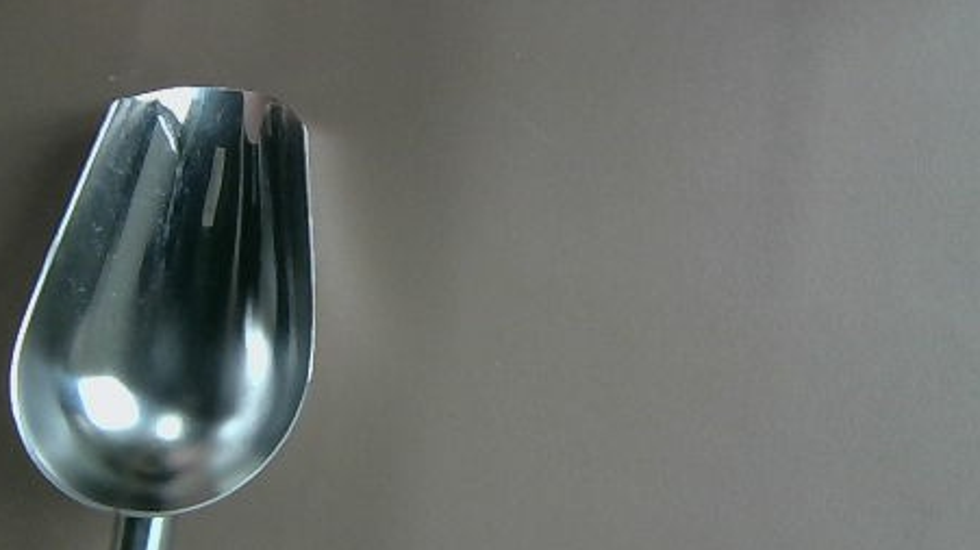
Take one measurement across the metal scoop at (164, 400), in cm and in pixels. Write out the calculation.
Physical size: about 9.3 cm
Opposite edges: (16, 345), (281, 444)
Size in pixels = sqrt((281 - 16)^2 + (444 - 345)^2) = 283 px
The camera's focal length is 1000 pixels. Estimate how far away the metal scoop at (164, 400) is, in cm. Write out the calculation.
Distance = focal length * physical size / size in pixels = 1000 * 9.3 / 283 = 32.9 cm
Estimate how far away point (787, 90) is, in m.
0.372
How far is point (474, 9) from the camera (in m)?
0.374
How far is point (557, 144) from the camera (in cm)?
37.1
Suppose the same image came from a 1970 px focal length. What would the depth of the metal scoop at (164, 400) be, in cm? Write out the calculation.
Distance = focal length * physical size / size in pixels = 1970 * 9.3 / 283 = 64.7 cm
